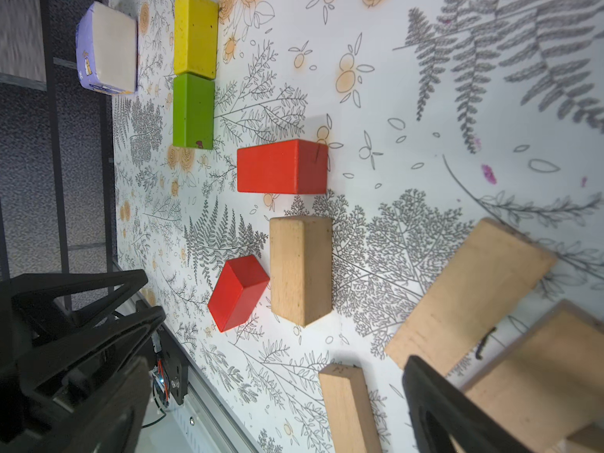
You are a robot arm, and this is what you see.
The real-world width of the green block located at (192, 88) is close to 3.8 centimeters.
In real life, the tan block located at (298, 234) is about 6.0 centimeters long.
The breadth of the tan block located at (298, 234) is about 3.9 centimeters.
From one end to the other, the red block located at (283, 167) is roughly 6.3 centimeters.
Given the yellow block located at (195, 46) and the red block located at (283, 167), the farther one from the lens is the yellow block.
For the green block located at (192, 88) versus the tan block located at (298, 234), the deeper object is the green block.
